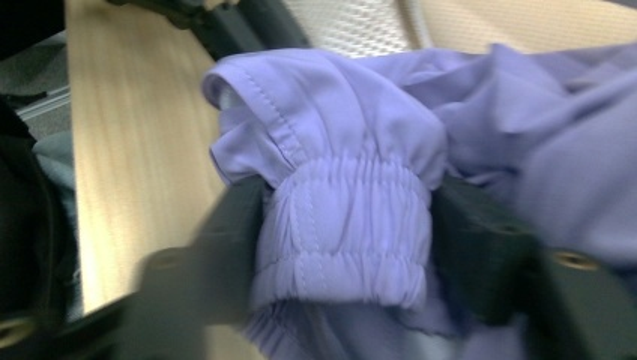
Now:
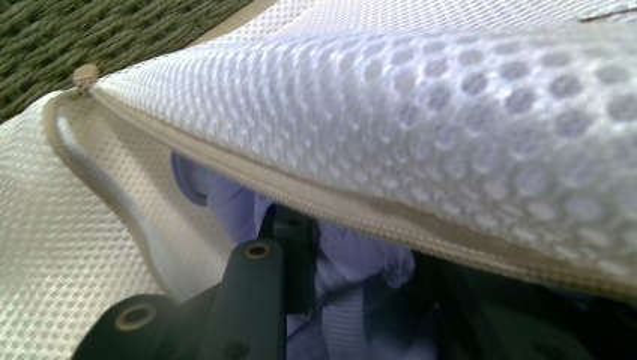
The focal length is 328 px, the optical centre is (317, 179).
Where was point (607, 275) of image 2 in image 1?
out of view
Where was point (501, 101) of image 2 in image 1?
out of view
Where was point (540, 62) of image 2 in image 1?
out of view
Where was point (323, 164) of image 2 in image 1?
out of view
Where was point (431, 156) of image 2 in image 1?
out of view
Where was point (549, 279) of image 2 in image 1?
out of view
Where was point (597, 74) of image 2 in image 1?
out of view
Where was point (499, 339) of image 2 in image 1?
on the gripper
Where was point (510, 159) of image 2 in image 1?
out of view
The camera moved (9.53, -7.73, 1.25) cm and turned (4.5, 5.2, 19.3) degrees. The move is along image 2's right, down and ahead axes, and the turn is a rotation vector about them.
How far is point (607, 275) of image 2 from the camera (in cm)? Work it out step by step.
Match in image 1: out of view, so can't triangulate
Depth by eye ≈ 5.0 cm
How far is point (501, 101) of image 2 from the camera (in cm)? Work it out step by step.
Match in image 1: out of view, so can't triangulate
Depth by eye ≈ 4.8 cm
